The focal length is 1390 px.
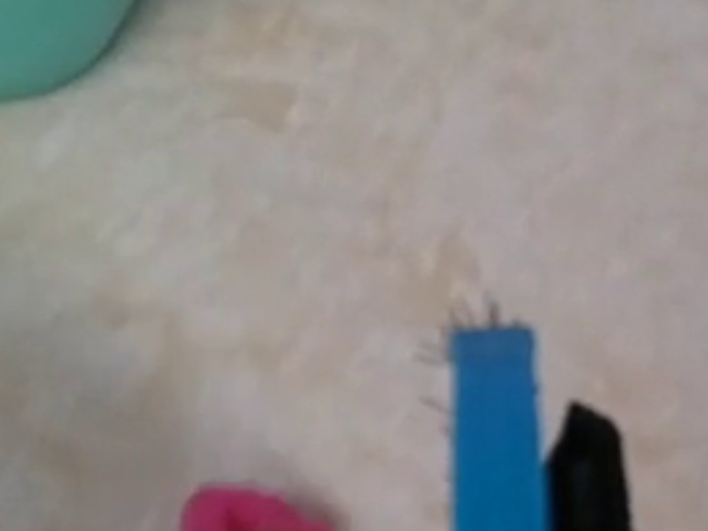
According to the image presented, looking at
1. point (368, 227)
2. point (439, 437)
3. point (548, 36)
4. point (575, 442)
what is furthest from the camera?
point (548, 36)

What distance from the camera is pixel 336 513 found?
41.1 cm

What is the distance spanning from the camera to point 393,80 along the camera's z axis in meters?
0.540

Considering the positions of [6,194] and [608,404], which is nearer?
[608,404]

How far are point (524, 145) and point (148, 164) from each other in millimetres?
139

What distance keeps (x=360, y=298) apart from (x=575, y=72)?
0.139 metres

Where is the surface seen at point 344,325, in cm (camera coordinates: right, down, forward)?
(-0.3, 2.0, 46.0)

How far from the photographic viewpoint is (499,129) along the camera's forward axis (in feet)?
1.695

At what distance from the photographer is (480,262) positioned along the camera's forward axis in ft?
1.554

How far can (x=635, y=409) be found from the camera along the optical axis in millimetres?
428

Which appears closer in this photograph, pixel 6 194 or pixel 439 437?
pixel 439 437

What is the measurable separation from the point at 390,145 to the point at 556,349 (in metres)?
0.113

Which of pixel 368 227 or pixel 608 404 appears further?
pixel 368 227

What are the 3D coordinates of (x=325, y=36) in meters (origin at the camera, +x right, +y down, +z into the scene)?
(-0.012, -0.092, 0.561)

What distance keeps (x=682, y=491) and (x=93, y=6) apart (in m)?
0.294

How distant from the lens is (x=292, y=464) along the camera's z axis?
0.424m

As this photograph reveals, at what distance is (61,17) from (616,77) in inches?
8.41

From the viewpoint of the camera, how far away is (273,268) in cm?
47.9

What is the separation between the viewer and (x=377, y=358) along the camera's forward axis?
0.449m

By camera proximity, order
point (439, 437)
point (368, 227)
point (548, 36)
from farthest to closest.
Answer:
point (548, 36) > point (368, 227) > point (439, 437)

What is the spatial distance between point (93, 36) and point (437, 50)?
0.443ft

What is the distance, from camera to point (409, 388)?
44.0 cm

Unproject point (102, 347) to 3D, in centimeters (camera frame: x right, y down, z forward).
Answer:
(-8.4, 2.7, 46.1)
